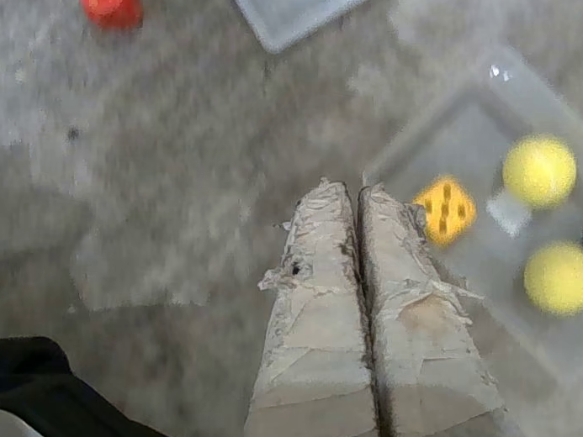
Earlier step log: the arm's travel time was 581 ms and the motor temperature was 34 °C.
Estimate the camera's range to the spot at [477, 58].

0.559 metres

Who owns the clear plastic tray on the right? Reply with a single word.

Unknown

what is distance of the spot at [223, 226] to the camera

0.574 metres

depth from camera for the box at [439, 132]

0.557 metres

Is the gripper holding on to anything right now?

No, its two tape-wrapped fingers are closed together with nothing visible between them.

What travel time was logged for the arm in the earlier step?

The logged travel time was 581 ms.

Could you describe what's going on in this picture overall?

A gripper with two worn, tape-wrapped fingers points over a mottled grey surface. On the right is a clear plastic tray with two yellow balls, an orange-yellow piece with dark markings and a small whitish piece. Part of another translucent container and a red-orange object show at the top, and something black is in the lower left corner.

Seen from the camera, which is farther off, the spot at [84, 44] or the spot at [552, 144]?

the spot at [84, 44]

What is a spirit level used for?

A spirit level is used to check whether a surface is perfectly horizontal or vertical.

